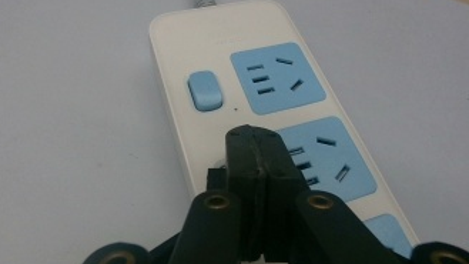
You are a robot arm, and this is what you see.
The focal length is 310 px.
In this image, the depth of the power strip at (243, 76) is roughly 5 inches.
